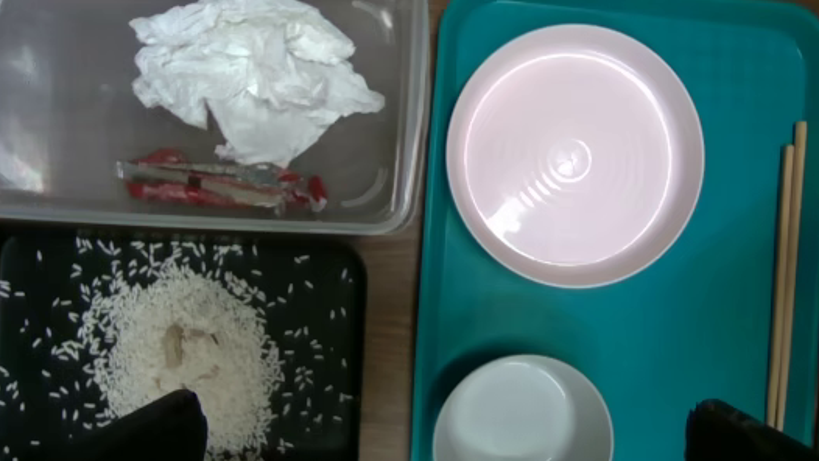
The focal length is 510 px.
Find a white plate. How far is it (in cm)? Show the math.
Location: (576, 133)
Endpoints: (575, 25), (575, 287)
Apparent span = 287 - 25 = 262 px
Real span ≈ 18.8 cm
Distance = focal length × real span / apparent span = 510 × 18.8 / 262 = 36.6 cm
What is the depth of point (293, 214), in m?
0.323
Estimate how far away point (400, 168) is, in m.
0.367
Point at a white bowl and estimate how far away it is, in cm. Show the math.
Location: (525, 425)
Endpoints: (435, 437), (612, 437)
Apparent span = 612 - 435 = 177 px
Real span ≈ 12.3 cm
Distance = focal length × real span / apparent span = 510 × 12.3 / 177 = 35.4 cm
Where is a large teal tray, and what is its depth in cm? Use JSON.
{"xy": [662, 334], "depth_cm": 38.8}
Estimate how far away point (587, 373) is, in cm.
38.3
